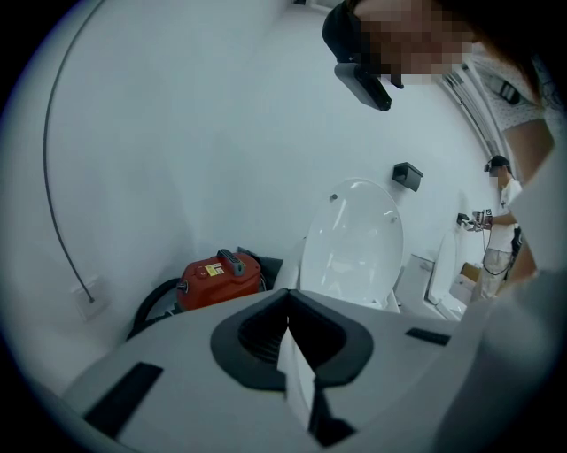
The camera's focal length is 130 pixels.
**What is the depth value of pixel <202, 120> (inches)?**
about 18.6 inches

**Can you measure pixel <217, 218> to pixel <352, 269> (inches)?**
about 26.9 inches

**please estimate depth for pixel <300, 196>
(Unit: inches)**
about 27.1 inches

**Compute the norm of the vector from pixel <202, 120> to pixel <300, 196>. (Unit: inches)**
about 24.3 inches

**is pixel <348, 158> further away than 20 inches from cam
Return a boolean.**
true

